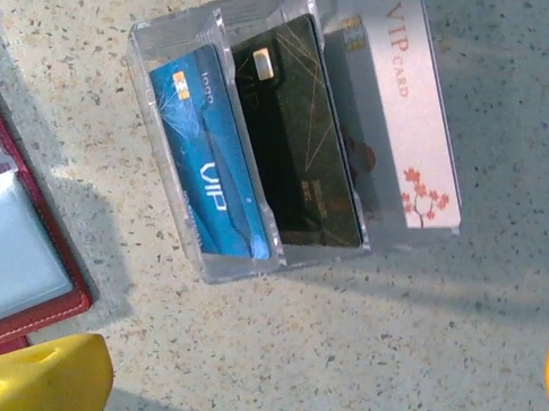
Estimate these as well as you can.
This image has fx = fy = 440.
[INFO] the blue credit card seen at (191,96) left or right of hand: left
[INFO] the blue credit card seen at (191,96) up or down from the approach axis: up
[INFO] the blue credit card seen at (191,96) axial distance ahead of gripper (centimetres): 11
